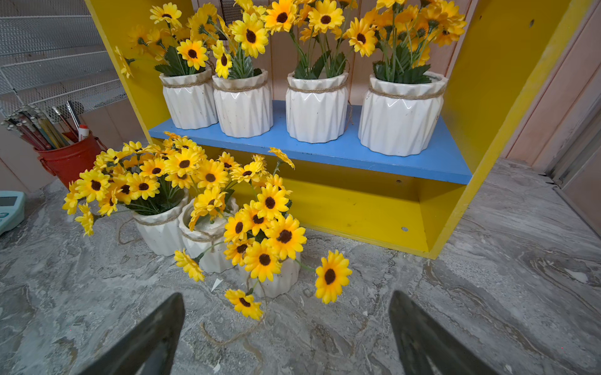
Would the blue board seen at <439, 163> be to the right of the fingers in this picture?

yes

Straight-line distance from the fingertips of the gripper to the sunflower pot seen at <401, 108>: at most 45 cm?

yes

